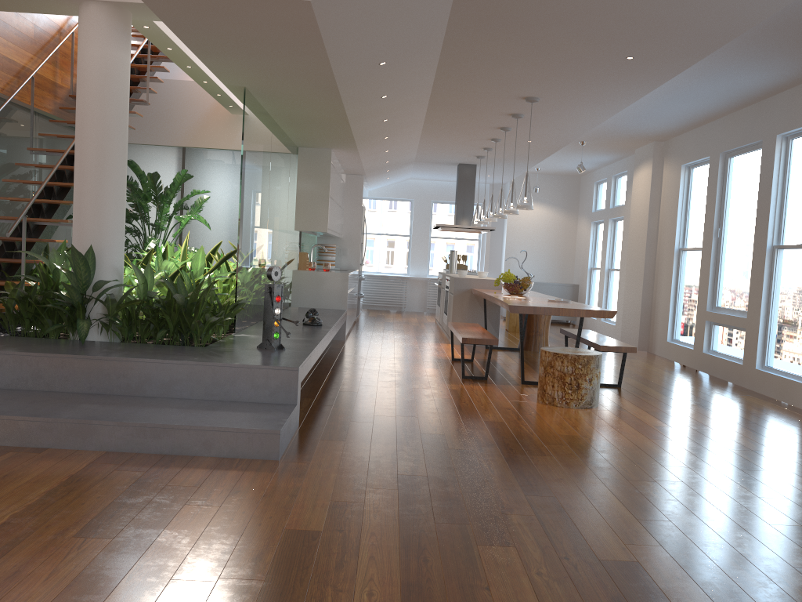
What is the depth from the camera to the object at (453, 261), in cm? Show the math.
Edge pixels: (453, 249), (453, 274)
True span across the view: about 37.1 cm
Span in the image = 274 - 249 = 25 px
Focal length: about 690 px
Distance = focal length * true span / span in the image = 690 * 37.1 / 25 = 1024.0 cm
